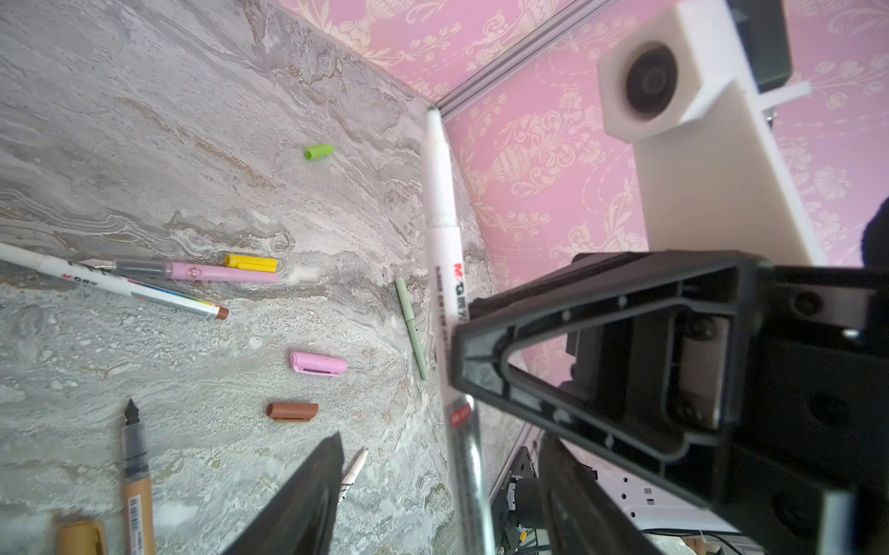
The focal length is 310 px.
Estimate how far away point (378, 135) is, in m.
0.524
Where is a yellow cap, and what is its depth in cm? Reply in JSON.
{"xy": [245, 262], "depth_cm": 27.4}
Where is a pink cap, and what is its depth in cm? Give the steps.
Location: (307, 363)
Endpoints: (290, 360), (345, 370)
Size in pixels = sqrt((345 - 290)^2 + (370 - 360)^2) = 56 px
Actual size ≈ 5.6 cm
Depth = focal length * actual size / size in pixels = 310 * 5.6 / 56 = 31.0 cm
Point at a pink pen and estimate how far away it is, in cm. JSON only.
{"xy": [134, 268], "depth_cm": 21.4}
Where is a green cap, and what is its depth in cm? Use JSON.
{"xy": [319, 151], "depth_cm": 38.9}
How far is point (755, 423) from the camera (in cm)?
8.4
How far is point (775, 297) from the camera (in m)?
0.086
